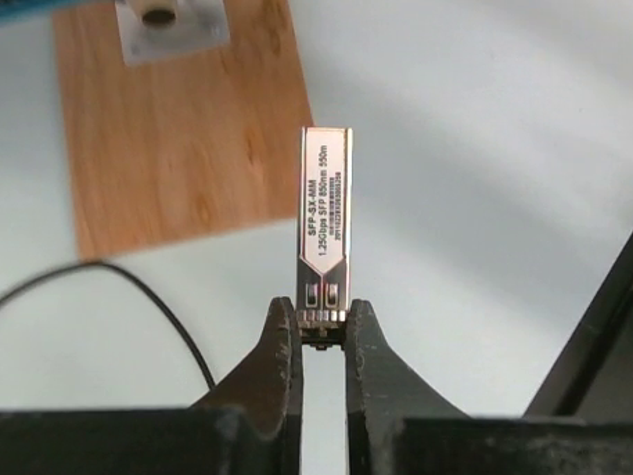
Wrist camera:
Query: How far is pixel (x=276, y=283) from me, looking through this camera (cm)? Round it. Write numbers in words.
Result: Forty-six centimetres
Query: Identify whichever of the board at (x=184, y=137) and the plug at (x=327, y=205) lies farther from the camera.
Result: The board
Query: Need depth of pixel (x=435, y=269) from the camera. Report lengths in cm. Round it. Write numbers in words.
Result: Forty-six centimetres
Query: Range to pixel (x=499, y=177) (cm)? Round it. Write numbers in words.
Result: Forty-seven centimetres
